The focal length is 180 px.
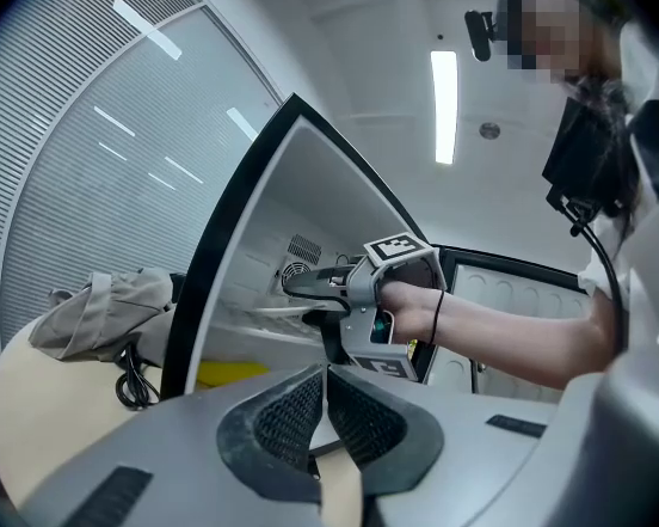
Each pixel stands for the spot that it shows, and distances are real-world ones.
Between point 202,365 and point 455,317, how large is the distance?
1.268 ft

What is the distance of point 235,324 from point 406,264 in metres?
0.197

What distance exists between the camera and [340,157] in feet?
0.670

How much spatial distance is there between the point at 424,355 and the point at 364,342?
0.256 metres

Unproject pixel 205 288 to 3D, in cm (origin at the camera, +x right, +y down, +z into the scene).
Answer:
(-9.8, 1.9, 12.4)

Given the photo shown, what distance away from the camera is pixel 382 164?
8.861 ft

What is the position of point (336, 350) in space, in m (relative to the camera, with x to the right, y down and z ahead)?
(0.008, 0.105, 0.203)

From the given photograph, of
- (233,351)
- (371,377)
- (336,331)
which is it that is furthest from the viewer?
(233,351)

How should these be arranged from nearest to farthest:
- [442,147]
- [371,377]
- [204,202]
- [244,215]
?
[371,377] → [244,215] → [204,202] → [442,147]

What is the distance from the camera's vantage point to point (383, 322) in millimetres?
158

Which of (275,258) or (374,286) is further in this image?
(275,258)

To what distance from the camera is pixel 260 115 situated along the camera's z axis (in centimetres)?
110.1

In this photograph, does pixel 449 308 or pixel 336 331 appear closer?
pixel 449 308

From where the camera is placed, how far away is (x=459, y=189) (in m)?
2.438

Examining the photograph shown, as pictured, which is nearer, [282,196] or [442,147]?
[282,196]

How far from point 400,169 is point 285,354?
10.238ft

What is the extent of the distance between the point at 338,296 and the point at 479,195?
330.6 centimetres

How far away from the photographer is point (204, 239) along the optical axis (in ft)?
0.402

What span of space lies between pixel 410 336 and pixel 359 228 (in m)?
0.262

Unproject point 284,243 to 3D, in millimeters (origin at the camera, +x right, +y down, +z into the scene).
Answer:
(-98, -45, 387)

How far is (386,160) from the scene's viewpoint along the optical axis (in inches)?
102.23

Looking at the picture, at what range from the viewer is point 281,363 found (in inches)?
14.67

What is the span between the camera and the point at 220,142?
0.917m
